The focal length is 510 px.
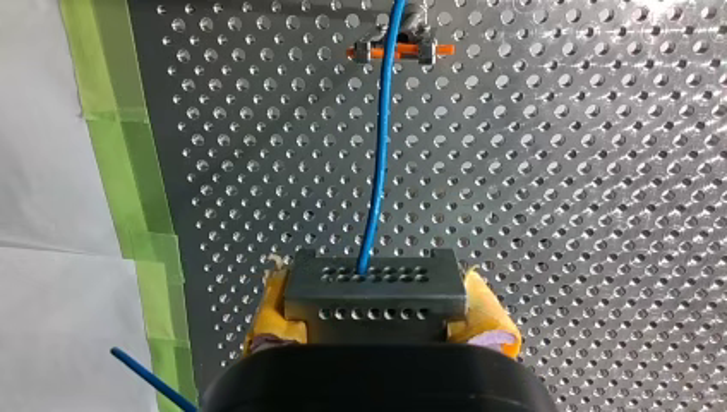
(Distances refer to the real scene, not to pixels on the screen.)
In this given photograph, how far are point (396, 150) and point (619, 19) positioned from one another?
16.3cm

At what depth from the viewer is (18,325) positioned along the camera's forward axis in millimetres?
495

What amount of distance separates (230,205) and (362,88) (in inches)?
5.51

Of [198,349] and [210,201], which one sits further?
[198,349]

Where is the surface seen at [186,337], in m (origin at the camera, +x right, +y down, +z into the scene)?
(-0.162, 0.105, 0.467)

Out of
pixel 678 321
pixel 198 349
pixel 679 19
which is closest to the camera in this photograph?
pixel 679 19

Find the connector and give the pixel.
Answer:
(376, 287)

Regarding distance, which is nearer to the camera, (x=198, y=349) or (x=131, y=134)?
(x=131, y=134)

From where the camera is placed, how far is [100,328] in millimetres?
479

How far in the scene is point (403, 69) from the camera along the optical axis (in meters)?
0.35

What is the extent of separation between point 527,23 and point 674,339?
276 mm

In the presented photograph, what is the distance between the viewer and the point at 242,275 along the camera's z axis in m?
0.43

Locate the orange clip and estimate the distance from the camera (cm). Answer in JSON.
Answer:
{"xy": [405, 50], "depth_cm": 19.1}

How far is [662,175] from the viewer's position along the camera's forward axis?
36.1cm

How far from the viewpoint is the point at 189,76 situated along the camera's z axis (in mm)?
367

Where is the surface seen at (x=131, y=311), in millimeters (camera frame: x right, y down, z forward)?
(-210, 81, 463)

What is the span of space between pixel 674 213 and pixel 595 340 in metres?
0.12

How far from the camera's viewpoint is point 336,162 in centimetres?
38.2

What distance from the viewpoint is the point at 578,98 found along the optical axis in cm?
34.5
